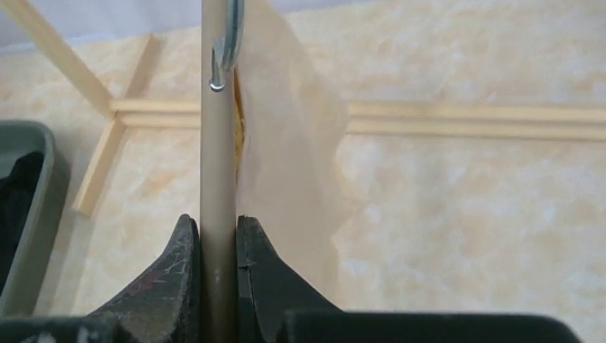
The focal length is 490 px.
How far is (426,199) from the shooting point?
0.482m

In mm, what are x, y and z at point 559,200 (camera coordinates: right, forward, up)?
(223, 458, -25)

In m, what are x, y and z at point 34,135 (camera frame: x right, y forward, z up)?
(-0.339, 0.573, 0.045)

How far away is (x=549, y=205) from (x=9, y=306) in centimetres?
52.0

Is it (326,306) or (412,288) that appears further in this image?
(412,288)

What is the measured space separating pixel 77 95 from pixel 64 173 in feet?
0.490

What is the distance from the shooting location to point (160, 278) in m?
0.092

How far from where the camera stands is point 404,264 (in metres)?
0.457

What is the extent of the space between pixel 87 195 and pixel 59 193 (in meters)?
0.040

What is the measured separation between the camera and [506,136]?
497mm

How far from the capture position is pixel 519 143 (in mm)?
491

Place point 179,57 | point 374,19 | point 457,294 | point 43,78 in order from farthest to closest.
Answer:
point 43,78
point 179,57
point 374,19
point 457,294

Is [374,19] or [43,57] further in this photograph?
[43,57]

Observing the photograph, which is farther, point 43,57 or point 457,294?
point 43,57

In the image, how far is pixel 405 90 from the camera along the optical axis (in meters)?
0.548

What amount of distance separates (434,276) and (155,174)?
1.064 ft

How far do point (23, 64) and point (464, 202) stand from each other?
676mm

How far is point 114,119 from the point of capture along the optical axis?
586 mm

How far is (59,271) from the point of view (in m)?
0.526

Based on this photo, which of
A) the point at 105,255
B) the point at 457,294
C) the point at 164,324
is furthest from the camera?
the point at 105,255

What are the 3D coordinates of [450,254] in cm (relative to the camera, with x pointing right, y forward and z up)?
(12.9, 45.4, -7.4)

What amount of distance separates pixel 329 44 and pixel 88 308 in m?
0.414

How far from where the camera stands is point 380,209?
1.596ft
